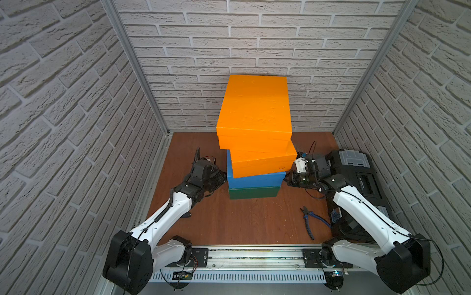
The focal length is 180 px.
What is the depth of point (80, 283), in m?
0.617
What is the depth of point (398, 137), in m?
0.767
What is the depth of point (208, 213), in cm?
88.7
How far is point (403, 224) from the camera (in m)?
0.741
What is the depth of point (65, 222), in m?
0.557
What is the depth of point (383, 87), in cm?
85.6
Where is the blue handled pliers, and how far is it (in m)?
(306, 213), 0.872 m
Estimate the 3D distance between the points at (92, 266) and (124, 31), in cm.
96.4
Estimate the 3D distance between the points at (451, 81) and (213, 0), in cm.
88.1
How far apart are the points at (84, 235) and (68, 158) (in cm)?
28.3
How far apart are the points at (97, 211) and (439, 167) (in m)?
1.242
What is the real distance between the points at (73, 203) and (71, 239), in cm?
11.7
